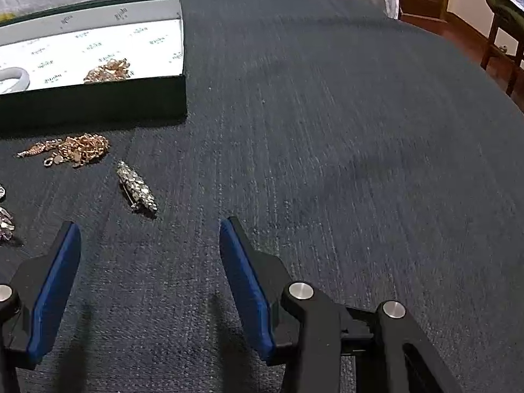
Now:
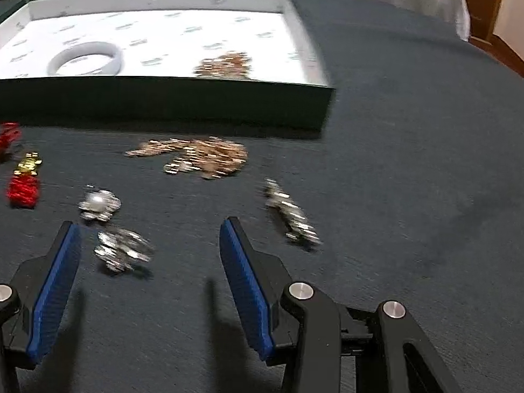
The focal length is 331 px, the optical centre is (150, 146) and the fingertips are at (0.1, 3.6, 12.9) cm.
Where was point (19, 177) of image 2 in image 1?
out of view
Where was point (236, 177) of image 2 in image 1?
[99, 164]
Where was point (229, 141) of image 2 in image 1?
[97, 135]
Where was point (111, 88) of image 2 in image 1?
[11, 103]
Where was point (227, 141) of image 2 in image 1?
[95, 135]
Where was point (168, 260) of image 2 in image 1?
[38, 233]
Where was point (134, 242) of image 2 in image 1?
[5, 217]
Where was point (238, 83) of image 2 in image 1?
[104, 84]
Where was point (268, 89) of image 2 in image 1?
[128, 85]
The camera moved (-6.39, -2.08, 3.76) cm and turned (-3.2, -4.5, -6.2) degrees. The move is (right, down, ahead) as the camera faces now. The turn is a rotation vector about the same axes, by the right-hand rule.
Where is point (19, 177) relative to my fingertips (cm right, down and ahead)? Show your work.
Match in image 1: out of view, so can't triangulate
Depth ≈ 18.1 cm
Right of the camera ≈ -7.6 cm
Down from the camera ≈ 1.8 cm
Offset = (right, down, depth) − fingertips = (-7.6, 1.8, 18.1) − (0.1, 3.6, 12.9) = (-7.7, -1.8, 5.2) cm
Would the fingertips close on that exact spot? no
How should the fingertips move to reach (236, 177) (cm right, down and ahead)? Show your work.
Match in image 1: (99, 164)
Lens distortion: small
Corrected for the turn = (99, 164) rotated by (3.2, 4.5, 6.2) degrees = (125, 141)
Parallax in x = 125 − 236 = -111 px
Pixels from centre = 125 − 150 = -25 px
Depth = (focal length × move right − pixels from centre × move ahead) / parallax = (331 × (-6.39) − (-25) × 3.76) / (-111) = (-2115.09 − (-94)) / (-111) = -2021.09 / (-111) = 18.2 cm
Right of the camera = (x − centre x) × depth / focal length = (236 − 150) × 18.2 / 331 = 4.7 cm
Down from the camera = (y − centre y) × depth / focal length = (177 − 146) × 18.2 / 331 = 1.7 cm
Offset = (right, down, depth) − fingertips = (4.7, 1.7, 18.2) − (0.1, 3.6, 12.9) = (4.6, -1.9, 5.3) cm
Would the fingertips close on that exact spot? no
